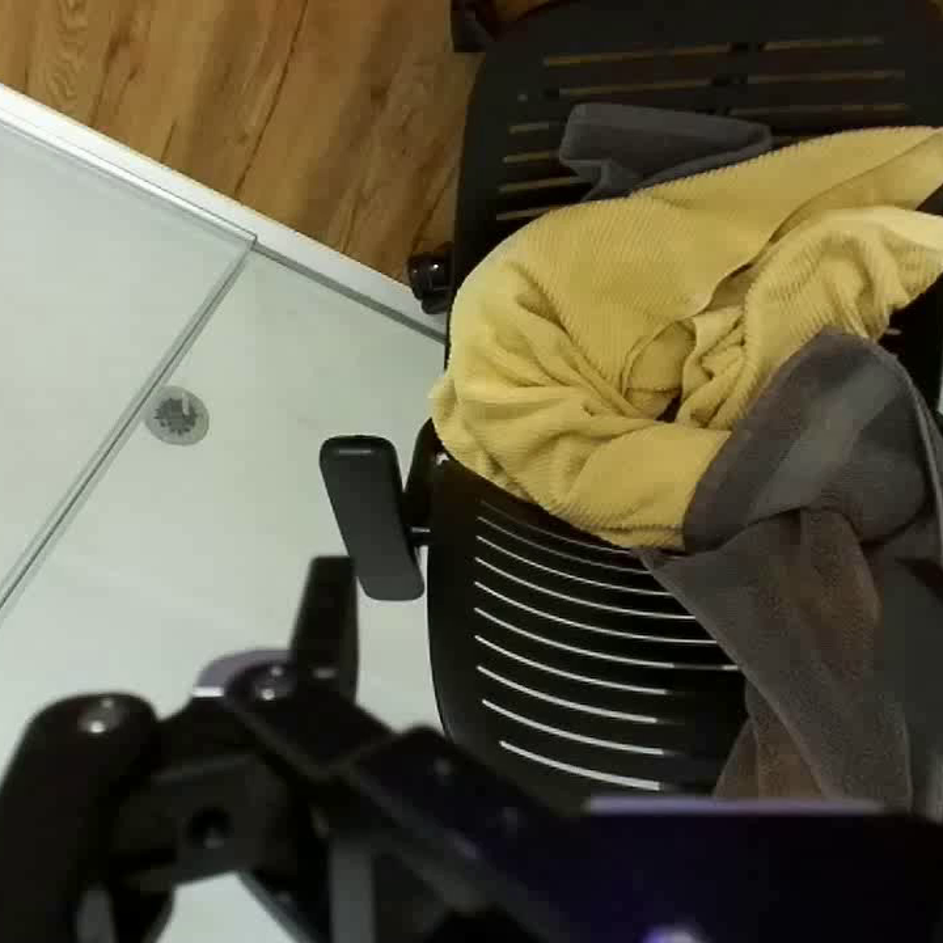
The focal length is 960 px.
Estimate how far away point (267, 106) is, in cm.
131.6
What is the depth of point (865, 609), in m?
0.710
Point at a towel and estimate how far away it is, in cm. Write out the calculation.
Position in the image: (633, 316)
Endpoints: (500, 486), (840, 134)
Apparent size = √((840 − 500)² + (486 − 134)²) = 489 px
Actual size ≈ 42.2 cm
Depth = focal length × actual size ÷ apparent size = 960 × 42.2 ÷ 489 = 82.8 cm
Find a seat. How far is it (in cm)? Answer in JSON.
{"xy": [586, 683], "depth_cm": 75.9}
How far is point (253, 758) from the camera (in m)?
0.109
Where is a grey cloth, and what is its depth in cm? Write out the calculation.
Position in the image: (633, 148)
Endpoints: (558, 155), (768, 129)
Apparent size = √((768 − 558)² + (155 − 129)²) = 212 px
Actual size ≈ 17.7 cm
Depth = focal length × actual size ÷ apparent size = 960 × 17.7 ÷ 212 = 80.2 cm
